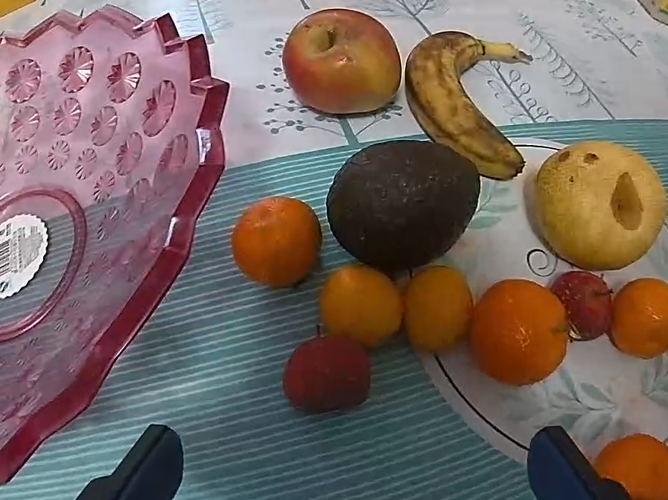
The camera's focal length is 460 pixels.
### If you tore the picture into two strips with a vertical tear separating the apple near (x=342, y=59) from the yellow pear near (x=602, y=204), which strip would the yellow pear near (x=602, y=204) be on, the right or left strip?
right

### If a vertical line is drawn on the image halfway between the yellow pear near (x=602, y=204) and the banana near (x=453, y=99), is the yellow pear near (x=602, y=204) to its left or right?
right

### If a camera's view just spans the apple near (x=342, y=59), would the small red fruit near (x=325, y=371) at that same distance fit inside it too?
yes

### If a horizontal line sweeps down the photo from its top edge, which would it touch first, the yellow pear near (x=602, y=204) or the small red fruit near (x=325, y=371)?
the yellow pear

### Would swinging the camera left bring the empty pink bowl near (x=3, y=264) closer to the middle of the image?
yes

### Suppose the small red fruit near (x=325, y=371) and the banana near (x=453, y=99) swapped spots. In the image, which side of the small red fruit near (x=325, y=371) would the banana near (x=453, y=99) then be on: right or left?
left

